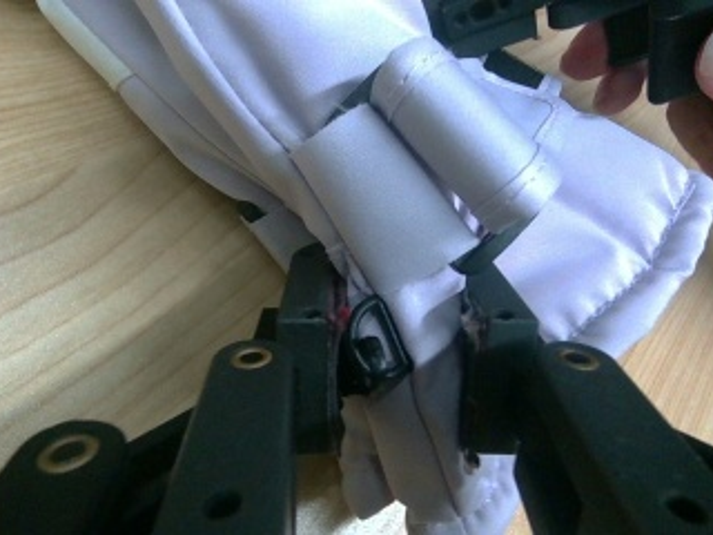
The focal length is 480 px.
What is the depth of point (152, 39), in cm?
9.6
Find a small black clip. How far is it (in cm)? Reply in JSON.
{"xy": [375, 362], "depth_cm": 8.2}
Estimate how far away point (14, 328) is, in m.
0.094
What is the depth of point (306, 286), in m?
0.086
